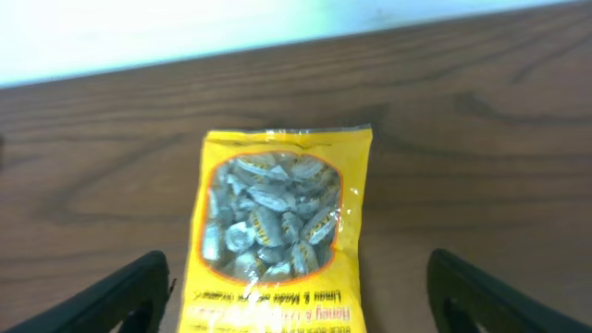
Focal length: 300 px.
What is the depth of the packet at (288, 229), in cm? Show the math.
Actual span ≈ 9.7 cm
Opposite edges: (192, 227), (359, 231)
Span in the image = √((359 − 192)² + (231 − 227)²) = 167 px
Depth = focal length × actual span ÷ span in the image = 300 × 9.7 ÷ 167 = 17.4 cm
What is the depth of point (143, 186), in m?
0.209
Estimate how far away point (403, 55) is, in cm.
22.6
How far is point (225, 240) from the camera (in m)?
0.171
